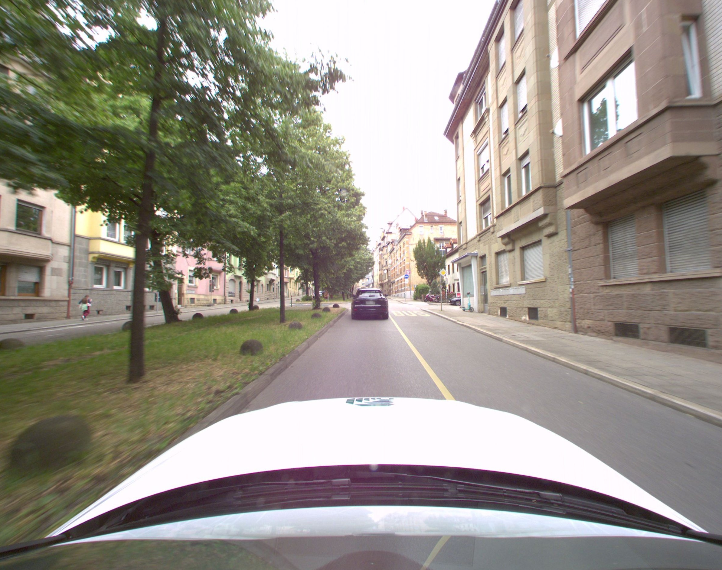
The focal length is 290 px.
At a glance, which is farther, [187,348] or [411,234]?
[411,234]

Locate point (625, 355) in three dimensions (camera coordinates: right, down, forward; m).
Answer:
(5.55, 1.46, 6.04)

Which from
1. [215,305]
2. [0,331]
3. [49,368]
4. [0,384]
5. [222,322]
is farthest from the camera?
[215,305]

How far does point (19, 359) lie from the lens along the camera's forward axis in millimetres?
5821

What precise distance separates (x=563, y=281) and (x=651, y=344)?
347 centimetres

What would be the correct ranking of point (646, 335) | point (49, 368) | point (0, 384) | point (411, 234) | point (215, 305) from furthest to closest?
point (411, 234)
point (215, 305)
point (646, 335)
point (49, 368)
point (0, 384)

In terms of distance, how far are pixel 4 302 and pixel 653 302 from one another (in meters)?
26.1

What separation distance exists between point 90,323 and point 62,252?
181 inches

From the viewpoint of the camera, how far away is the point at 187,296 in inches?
1165

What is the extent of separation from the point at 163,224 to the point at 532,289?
1422cm

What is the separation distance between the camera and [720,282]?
5391mm

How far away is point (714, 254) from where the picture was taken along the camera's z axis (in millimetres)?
5442

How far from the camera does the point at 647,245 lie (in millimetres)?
6811

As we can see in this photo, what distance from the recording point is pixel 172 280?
34.3 feet

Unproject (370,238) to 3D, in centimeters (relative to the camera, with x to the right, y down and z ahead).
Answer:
(61, -280, 1781)

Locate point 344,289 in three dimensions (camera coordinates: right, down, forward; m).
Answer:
(-2.14, 0.54, 38.43)

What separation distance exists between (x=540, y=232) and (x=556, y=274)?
1.89m

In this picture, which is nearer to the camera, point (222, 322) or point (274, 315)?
point (222, 322)

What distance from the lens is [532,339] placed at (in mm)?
8319

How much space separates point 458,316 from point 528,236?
207 inches

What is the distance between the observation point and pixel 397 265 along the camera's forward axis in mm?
64349

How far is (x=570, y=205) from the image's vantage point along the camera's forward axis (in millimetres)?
8296

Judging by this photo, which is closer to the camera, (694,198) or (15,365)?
(15,365)
